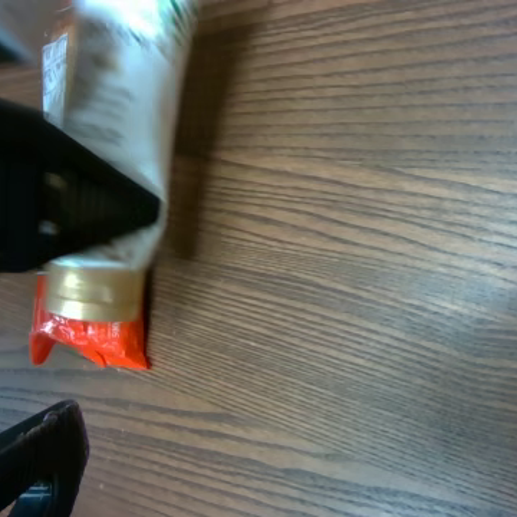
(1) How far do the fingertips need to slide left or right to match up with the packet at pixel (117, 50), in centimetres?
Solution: 10.3 to the left
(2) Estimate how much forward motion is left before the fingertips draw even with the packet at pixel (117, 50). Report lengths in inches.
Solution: 7.7
